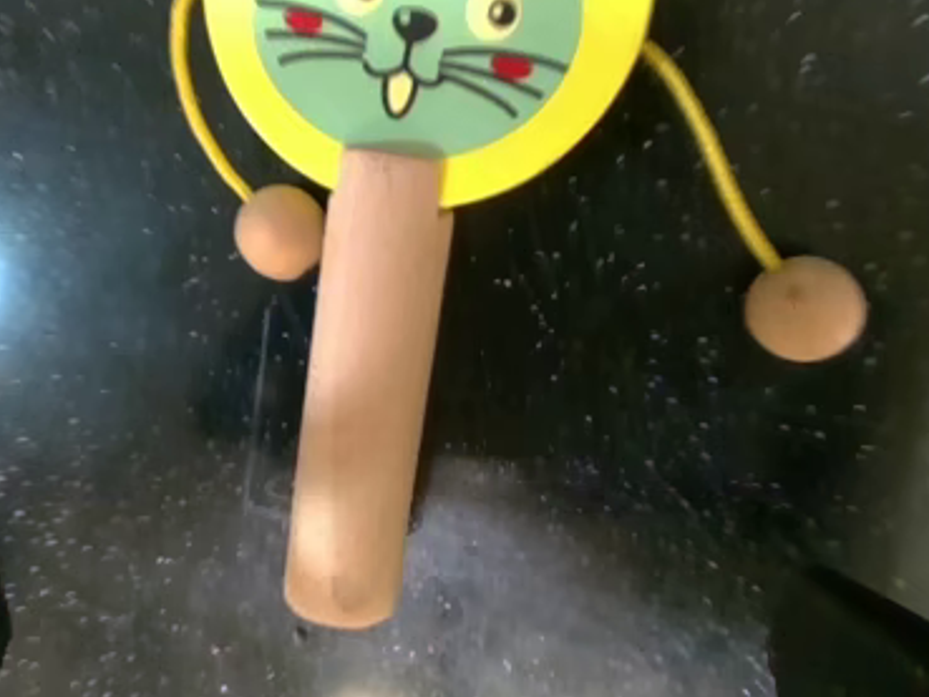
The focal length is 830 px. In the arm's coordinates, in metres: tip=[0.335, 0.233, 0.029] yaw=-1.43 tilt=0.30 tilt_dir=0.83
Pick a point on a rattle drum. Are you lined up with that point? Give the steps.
Rattle drum: pixel (409, 129)
Going straight down, the gripper lands at: (401, 565)
Offset right in the picture ≈ 0.000 m
Offset up in the picture ≈ 0.051 m
Picture right, in the arm's axes = (cos(yaw), sin(yaw)) = (cos(-1.43), sin(-1.43)) = (0.140, -0.990)
Picture up, in the arm's axes = (-sin(yaw), cos(yaw)) = (0.990, 0.140)
Move = offset right · picture right + offset up · picture up = 0.000 · (0.140, -0.990) + 0.051 · (0.990, 0.140) = (0.050, 0.007) m
Goal = tip + move = (0.335, 0.233) + (0.050, 0.007) = (0.385, 0.240) m
Length of the move = √(0.050² + 0.007²) = 0.050 m
Lined up (within 0.02 m)? 0.050 ≥ 0.02, so no
